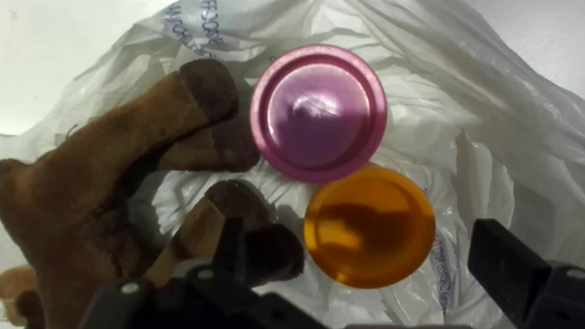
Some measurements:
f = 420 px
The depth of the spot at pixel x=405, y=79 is 7.4 inches.
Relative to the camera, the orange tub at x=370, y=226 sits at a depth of 6.9 inches.
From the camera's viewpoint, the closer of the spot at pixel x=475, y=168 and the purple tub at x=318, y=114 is the purple tub at x=318, y=114.
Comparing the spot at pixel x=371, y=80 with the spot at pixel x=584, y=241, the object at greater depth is the spot at pixel x=584, y=241.
